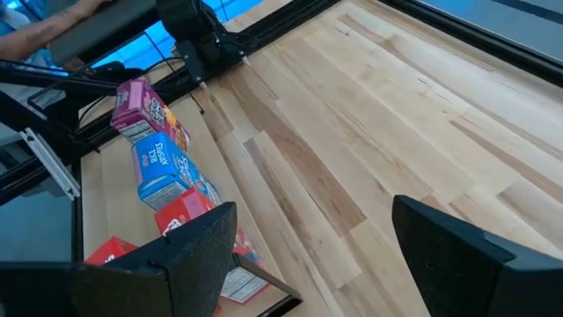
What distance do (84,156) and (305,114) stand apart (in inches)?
19.35

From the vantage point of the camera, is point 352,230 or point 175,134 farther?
point 175,134

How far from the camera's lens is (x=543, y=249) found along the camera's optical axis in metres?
0.294

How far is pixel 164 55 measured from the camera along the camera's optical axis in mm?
750

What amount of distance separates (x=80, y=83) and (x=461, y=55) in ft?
2.197

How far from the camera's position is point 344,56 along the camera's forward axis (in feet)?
1.796

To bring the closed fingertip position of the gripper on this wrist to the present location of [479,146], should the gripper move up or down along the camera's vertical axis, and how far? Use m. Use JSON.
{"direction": "up", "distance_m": 0.035}

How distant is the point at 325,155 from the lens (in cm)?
43.6

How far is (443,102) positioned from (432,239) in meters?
0.412

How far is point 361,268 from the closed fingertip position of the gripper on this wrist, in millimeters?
262

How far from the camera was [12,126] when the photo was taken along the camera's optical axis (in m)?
0.511

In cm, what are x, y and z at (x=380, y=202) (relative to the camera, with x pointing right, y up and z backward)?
(12.2, -5.6, -37.2)

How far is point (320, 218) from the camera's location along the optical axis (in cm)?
38.3

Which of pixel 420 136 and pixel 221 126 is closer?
pixel 420 136

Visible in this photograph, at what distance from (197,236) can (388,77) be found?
0.487 m

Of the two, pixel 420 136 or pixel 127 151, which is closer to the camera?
pixel 420 136

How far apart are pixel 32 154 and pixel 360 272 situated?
2.610ft

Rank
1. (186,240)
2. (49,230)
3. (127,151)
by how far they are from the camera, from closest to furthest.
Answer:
(186,240) → (127,151) → (49,230)

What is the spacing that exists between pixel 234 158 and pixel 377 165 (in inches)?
9.19

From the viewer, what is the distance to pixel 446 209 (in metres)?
0.343

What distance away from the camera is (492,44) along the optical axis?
1.457 ft

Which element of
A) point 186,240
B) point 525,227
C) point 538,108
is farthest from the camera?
point 538,108

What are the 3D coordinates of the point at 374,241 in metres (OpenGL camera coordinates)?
(0.106, -0.101, -0.347)

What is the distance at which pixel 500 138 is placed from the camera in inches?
14.63

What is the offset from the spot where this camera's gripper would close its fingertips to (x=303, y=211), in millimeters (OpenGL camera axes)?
(13, -54, -286)

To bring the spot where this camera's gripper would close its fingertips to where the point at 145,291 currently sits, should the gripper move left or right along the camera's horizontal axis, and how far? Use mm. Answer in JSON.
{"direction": "left", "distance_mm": 37}

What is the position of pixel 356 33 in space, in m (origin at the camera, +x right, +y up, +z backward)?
(0.141, 0.254, -0.576)
